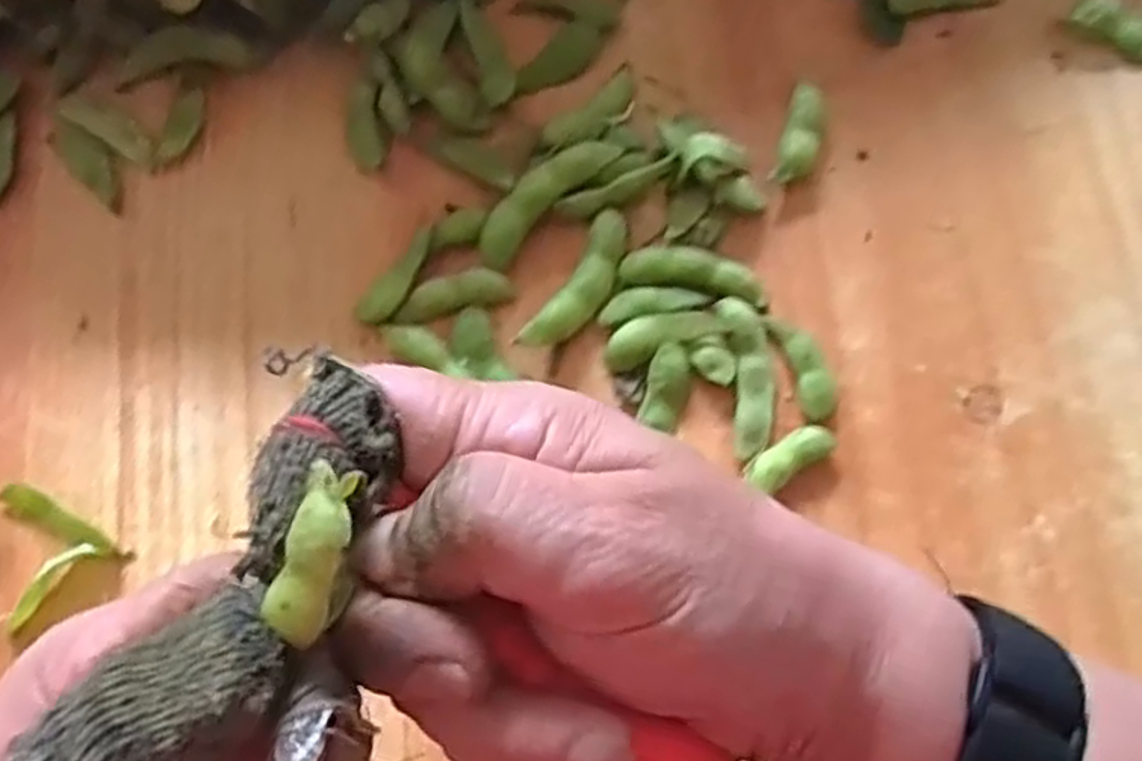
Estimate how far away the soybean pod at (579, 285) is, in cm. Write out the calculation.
Edge pixels: (623, 213), (533, 347)
True span ≈ 5.1 cm
Apparent span = √((623 - 533)² + (347 - 213)²) = 161 px
Focal length ≈ 960 px
Distance from the camera = focal length · true span / apparent span = 960 · 5.1 / 161 = 30.4 cm
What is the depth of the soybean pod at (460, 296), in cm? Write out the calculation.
Edge pixels: (395, 314), (514, 288)
True span ≈ 3.8 cm
Apparent span = √((514 - 395)² + (314 - 288)²) = 122 px
Distance from the camera = focal length · true span / apparent span = 960 · 3.8 / 122 = 29.9 cm
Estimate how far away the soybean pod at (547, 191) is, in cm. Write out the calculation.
Edge pixels: (601, 141), (481, 262)
True span ≈ 5.5 cm
Apparent span = √((601 - 481)² + (262 - 141)²) = 170 px
Distance from the camera = focal length · true span / apparent span = 960 · 5.5 / 170 = 31.1 cm
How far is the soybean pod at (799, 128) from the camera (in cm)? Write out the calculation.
Edge pixels: (811, 83), (785, 187)
True span ≈ 3.6 cm
Apparent span = √((811 - 785)² + (187 - 83)²) = 107 px
Distance from the camera = focal length · true span / apparent span = 960 · 3.6 / 107 = 32.3 cm
